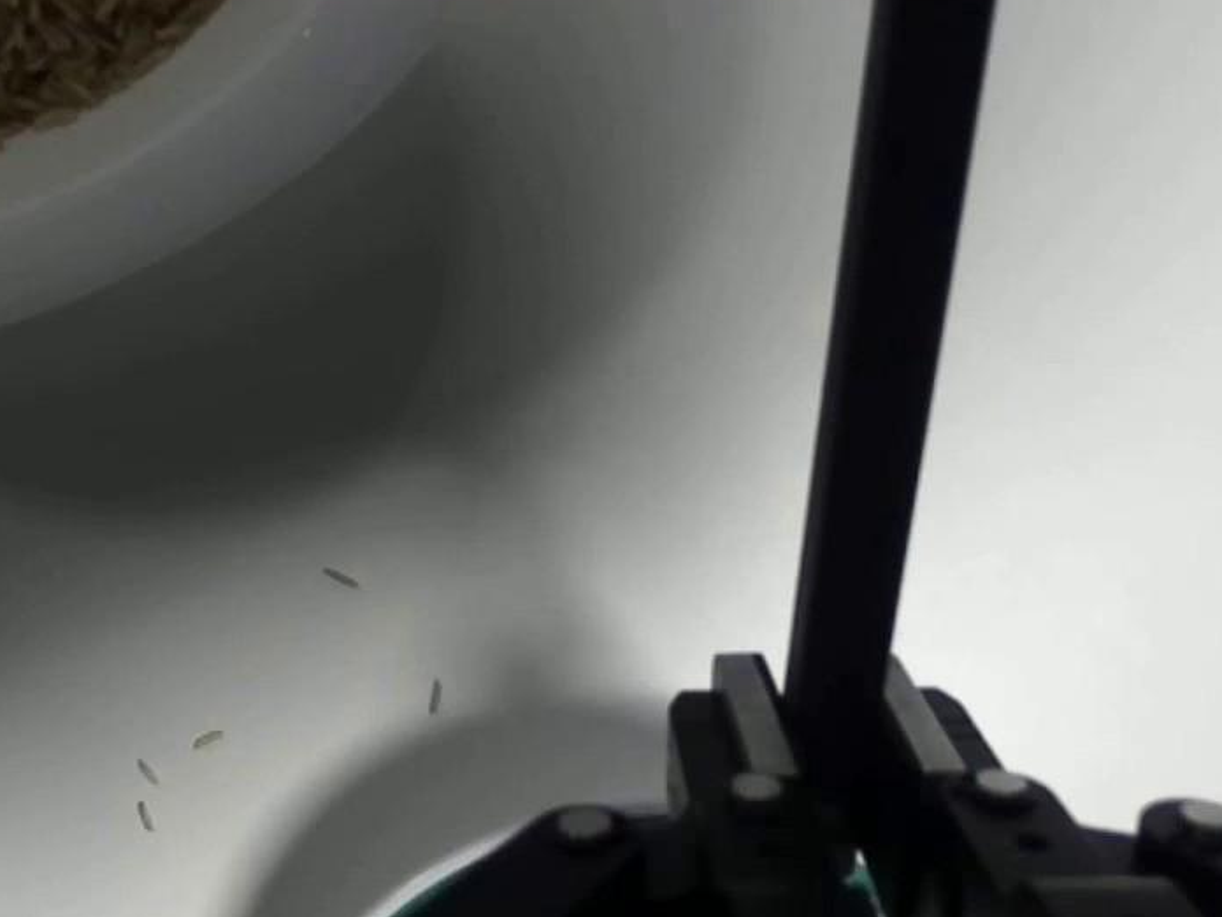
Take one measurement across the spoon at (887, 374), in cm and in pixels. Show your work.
Real size ≈ 1.2 cm
Edges: (825, 366), (935, 381)
Size in the image = √((935 - 825)² + (381 - 366)²) = 111 px
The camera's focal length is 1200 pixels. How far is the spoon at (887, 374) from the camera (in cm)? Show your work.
Distance from the camera = focal length · real size / size in the image = 1200 · 1.2 / 111 = 13.0 cm
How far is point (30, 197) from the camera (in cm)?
22.5
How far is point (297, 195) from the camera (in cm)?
24.7
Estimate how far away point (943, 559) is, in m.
0.28
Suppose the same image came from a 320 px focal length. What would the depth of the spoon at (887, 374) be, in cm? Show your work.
Distance from the camera = focal length · real size / size in the image = 320 · 1.2 / 111 = 3.5 cm
